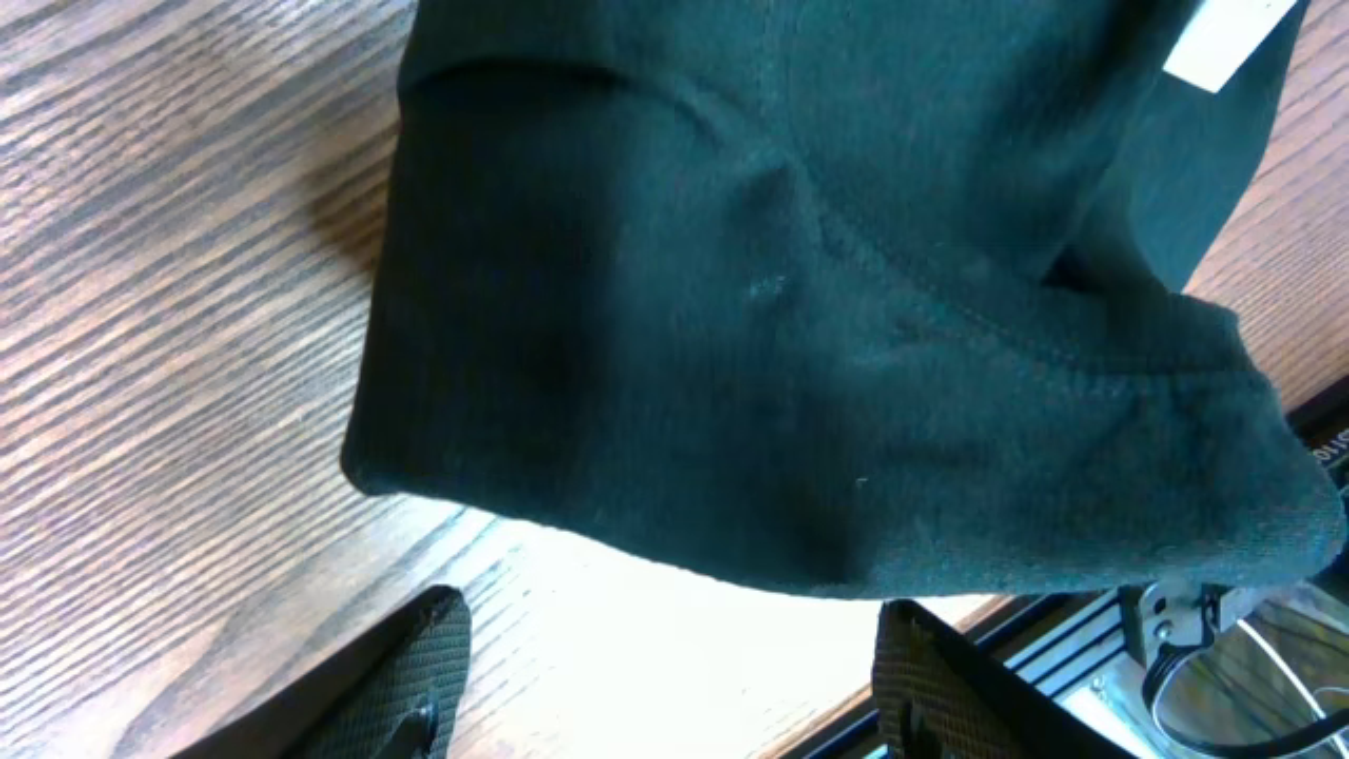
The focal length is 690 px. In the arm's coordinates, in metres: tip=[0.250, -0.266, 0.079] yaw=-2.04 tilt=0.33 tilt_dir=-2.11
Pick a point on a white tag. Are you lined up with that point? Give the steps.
White tag: at (1234, 41)
Where the gripper would land: (649, 576)
Offset right in the image ≈ 0.128 m
Offset up in the image ≈ 0.072 m
Image right, in the arm's axes = (cos(yaw), sin(yaw)) = (cos(-2.04), sin(-2.04)) = (-0.452, -0.892)
Image up, in the arm's axes = (-sin(yaw), cos(yaw)) = (0.892, -0.452)
Move = offset right · image right + offset up · image up = 0.128 · (-0.452, -0.892) + 0.072 · (0.892, -0.452) = (0.006, -0.147) m
Goal = tip + move = (0.250, -0.266) + (0.006, -0.147) = (0.256, -0.413) m
Distance to move = √(0.006² + (-0.147)²) = 0.147 m
Lined up (within 0.02 m)? 0.147 ≥ 0.02, so no
